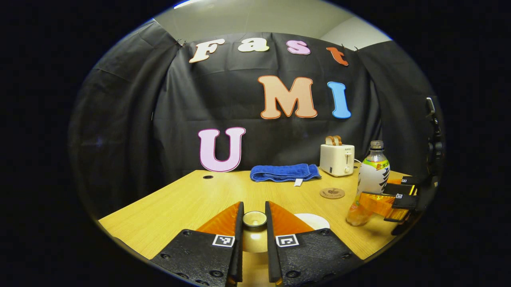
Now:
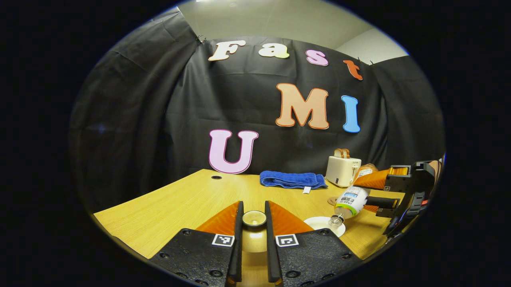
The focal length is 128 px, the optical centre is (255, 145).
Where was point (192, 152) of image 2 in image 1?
[183, 154]
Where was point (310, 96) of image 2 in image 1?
[294, 85]
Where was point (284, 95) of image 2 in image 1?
[267, 87]
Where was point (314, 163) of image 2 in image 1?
[306, 153]
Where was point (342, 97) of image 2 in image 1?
[328, 83]
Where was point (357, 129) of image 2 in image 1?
[348, 114]
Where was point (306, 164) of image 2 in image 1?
[297, 155]
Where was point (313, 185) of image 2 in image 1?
[305, 176]
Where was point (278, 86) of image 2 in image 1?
[260, 79]
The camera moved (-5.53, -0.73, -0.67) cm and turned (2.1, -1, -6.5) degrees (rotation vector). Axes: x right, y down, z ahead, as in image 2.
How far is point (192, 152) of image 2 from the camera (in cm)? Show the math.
Same point in image 1: (183, 154)
Lens distortion: too large to triangulate
Estimated depth ≈ 78.3 cm
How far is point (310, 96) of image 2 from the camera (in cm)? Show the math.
Same point in image 1: (294, 85)
Lens distortion: too large to triangulate
Estimated depth ≈ 72.5 cm
